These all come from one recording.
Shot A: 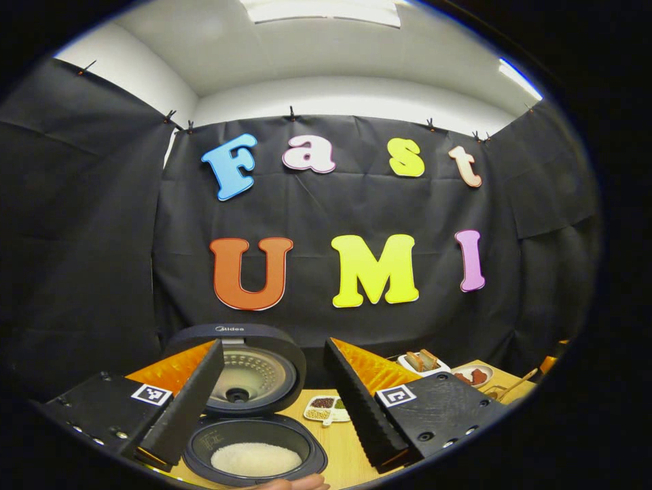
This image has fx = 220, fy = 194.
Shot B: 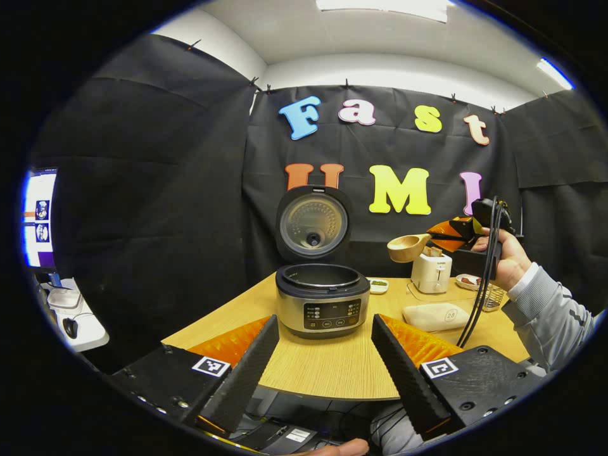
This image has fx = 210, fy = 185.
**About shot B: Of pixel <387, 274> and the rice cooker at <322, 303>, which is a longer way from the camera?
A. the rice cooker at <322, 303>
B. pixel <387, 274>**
B

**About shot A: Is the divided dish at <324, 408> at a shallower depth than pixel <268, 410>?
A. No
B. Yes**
A

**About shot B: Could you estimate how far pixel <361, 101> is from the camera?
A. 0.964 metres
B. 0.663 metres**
A

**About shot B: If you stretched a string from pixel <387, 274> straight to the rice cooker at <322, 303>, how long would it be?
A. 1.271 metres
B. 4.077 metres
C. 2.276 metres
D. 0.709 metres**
D

